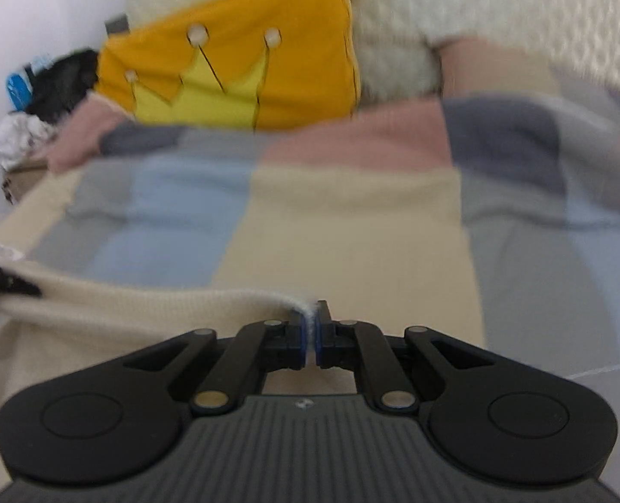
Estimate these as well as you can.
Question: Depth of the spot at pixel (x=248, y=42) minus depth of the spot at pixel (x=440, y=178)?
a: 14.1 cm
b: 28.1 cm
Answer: a

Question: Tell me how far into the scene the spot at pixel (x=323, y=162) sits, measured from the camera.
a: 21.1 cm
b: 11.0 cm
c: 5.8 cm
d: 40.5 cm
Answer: d

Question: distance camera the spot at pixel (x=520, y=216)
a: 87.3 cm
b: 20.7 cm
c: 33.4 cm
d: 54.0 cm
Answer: c

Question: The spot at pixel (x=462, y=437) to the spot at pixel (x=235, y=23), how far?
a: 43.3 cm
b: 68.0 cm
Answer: b

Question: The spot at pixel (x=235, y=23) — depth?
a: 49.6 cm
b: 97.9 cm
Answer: a

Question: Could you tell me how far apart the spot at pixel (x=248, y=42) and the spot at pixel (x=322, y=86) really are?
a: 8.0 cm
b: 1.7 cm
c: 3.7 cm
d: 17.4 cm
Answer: d

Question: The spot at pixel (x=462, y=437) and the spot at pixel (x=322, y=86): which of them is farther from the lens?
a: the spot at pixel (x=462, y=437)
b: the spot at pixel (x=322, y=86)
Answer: b

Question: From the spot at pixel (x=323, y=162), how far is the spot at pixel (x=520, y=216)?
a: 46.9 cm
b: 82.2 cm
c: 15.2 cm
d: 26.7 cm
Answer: d

